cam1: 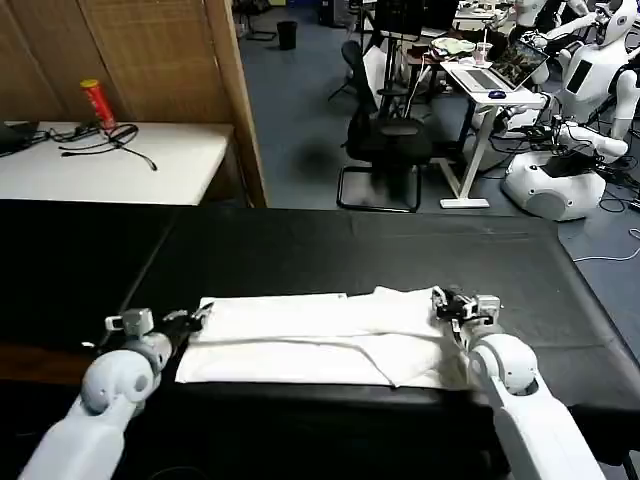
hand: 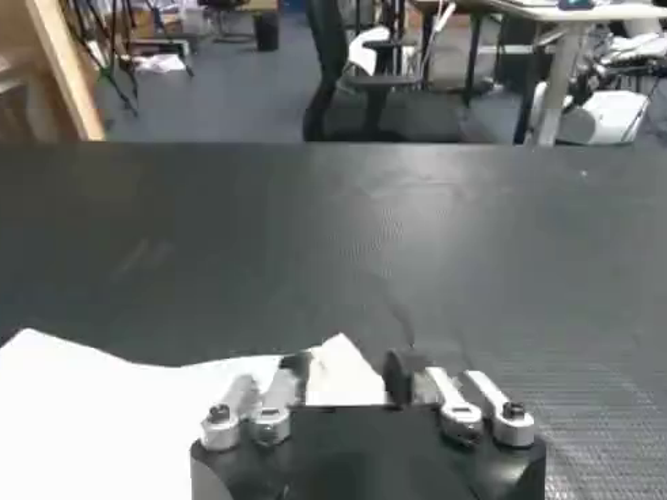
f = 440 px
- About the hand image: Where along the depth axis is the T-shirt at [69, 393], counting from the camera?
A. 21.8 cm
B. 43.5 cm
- A.
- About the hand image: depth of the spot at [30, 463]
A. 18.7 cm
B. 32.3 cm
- A.
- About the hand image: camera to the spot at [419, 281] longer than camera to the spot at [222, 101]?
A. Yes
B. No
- B.
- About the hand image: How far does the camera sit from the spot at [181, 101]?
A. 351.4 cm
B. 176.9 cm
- A.
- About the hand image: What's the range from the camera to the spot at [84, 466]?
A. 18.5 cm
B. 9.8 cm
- A.
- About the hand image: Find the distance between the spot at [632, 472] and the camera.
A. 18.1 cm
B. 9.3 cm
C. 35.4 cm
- A.
